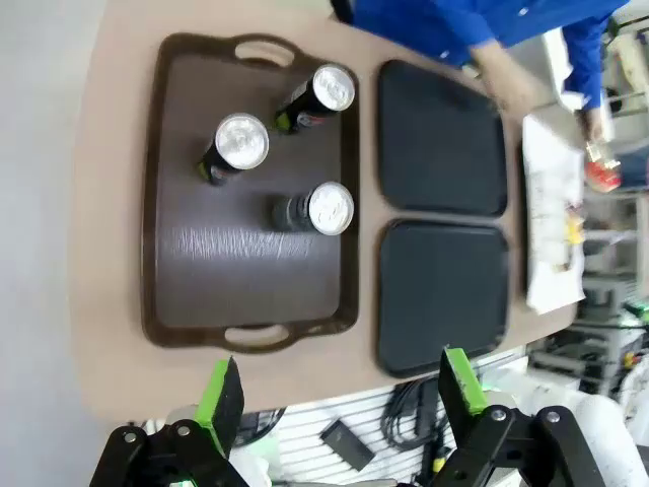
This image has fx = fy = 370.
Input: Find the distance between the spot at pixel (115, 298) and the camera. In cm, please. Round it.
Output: 38 cm
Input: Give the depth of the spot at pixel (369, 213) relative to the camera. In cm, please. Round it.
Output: 54 cm
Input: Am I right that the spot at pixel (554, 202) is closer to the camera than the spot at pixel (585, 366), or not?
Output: yes
